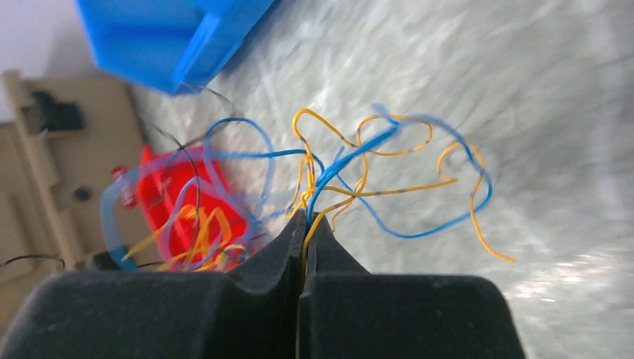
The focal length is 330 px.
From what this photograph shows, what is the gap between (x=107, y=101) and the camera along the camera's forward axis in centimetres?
58.8

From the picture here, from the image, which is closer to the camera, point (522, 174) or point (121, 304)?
point (121, 304)

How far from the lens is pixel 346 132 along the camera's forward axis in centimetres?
24.4

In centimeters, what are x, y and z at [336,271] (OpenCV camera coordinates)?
(0.3, 2.3, 8.0)

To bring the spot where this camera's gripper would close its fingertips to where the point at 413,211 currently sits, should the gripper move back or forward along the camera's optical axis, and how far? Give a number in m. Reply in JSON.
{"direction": "forward", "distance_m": 0.068}

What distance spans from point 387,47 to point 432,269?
0.15 m

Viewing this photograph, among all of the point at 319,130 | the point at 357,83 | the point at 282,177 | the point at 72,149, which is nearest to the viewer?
the point at 357,83

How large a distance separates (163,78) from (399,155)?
253mm

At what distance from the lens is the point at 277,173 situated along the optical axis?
0.33 meters

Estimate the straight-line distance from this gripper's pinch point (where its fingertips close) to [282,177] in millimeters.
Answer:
177

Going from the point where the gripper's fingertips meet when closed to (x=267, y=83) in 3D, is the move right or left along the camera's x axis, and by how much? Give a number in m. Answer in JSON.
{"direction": "left", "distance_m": 0.046}

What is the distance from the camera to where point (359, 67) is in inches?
8.69

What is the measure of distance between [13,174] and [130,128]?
307mm

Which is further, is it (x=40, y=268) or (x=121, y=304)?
(x=40, y=268)

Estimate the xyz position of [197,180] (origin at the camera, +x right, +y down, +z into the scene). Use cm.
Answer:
(-15.2, 0.3, 39.4)

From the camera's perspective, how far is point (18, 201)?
66.9 cm

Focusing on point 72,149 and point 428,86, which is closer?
point 428,86

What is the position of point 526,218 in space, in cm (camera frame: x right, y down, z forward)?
(10.6, 2.1, 16.8)

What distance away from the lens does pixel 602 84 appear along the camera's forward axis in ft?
0.44

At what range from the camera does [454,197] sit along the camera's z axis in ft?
0.64

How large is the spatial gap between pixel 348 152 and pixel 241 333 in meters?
0.21

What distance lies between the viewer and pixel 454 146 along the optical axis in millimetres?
186

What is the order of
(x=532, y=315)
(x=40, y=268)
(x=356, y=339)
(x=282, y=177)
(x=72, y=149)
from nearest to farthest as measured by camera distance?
(x=356, y=339)
(x=532, y=315)
(x=282, y=177)
(x=72, y=149)
(x=40, y=268)

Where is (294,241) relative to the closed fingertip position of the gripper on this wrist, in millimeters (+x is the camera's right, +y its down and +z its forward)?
(-3, 1, -47)

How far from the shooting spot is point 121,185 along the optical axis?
0.57m

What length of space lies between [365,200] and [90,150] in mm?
533

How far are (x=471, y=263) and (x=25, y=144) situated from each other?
2.083ft
